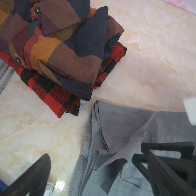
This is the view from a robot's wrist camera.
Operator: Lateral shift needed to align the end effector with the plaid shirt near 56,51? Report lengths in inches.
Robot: I'd say 2.7 inches to the left.
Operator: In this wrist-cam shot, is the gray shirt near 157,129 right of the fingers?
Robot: yes
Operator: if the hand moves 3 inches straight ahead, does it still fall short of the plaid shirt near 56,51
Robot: yes
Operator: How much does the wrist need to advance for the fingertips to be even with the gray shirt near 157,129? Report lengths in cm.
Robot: Still 13.6 centimeters.
